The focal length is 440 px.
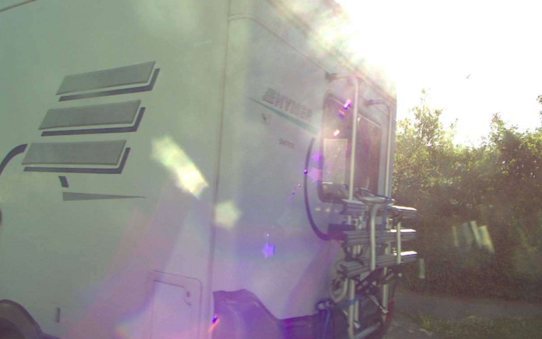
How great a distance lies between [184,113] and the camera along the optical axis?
80.7 inches

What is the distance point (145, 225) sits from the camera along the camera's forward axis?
6.93 ft

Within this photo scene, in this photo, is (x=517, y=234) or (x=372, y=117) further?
(x=517, y=234)

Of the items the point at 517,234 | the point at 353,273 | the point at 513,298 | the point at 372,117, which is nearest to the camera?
the point at 353,273

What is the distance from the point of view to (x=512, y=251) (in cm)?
852

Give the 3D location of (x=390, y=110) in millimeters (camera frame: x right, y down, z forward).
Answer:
(922, -428, 3422)

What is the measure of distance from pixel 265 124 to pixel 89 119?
41.4 inches

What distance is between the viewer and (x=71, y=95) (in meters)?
2.49

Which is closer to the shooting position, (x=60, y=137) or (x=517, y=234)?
(x=60, y=137)

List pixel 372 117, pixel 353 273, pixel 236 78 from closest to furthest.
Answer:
pixel 236 78 → pixel 353 273 → pixel 372 117

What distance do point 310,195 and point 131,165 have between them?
949mm

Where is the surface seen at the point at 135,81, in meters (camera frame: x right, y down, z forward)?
(-0.67, -0.41, 2.24)

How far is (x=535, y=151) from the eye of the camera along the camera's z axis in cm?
1036

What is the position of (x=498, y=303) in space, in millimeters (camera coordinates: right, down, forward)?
(4313, 2431, 8045)

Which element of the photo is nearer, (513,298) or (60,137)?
(60,137)

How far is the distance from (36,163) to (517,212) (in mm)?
9609

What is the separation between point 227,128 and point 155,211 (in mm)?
531

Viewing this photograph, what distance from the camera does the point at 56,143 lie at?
2.52 meters

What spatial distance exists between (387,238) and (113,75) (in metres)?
1.76

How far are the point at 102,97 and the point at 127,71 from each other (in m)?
0.22

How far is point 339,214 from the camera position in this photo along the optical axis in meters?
2.75

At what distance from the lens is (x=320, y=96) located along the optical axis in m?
2.44

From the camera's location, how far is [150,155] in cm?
215
